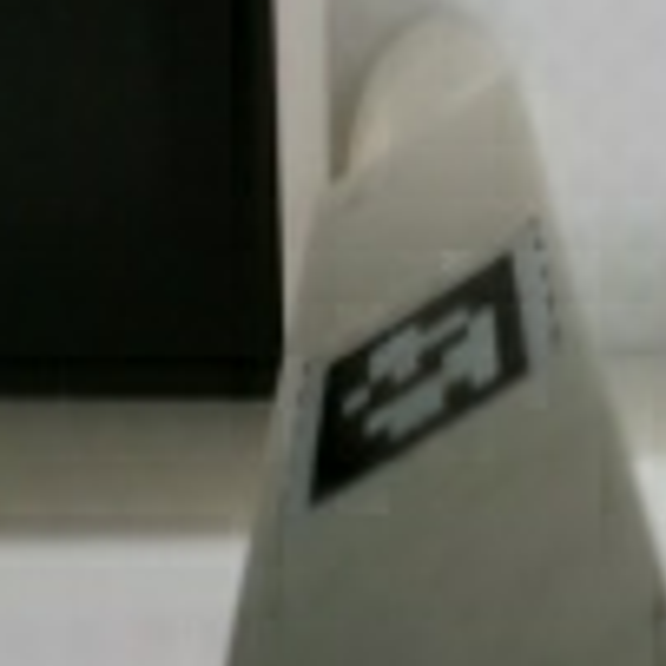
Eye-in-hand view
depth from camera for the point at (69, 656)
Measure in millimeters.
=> The camera is 169mm from the point at (69, 656).
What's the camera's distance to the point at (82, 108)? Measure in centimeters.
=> Estimated at 18.1cm.
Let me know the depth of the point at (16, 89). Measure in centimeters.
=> Depth: 18.1cm.
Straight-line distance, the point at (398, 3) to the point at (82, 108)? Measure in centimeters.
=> Around 5.4cm.
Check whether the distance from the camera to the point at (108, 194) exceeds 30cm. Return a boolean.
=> False
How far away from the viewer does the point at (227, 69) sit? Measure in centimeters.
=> The depth is 17.9cm.
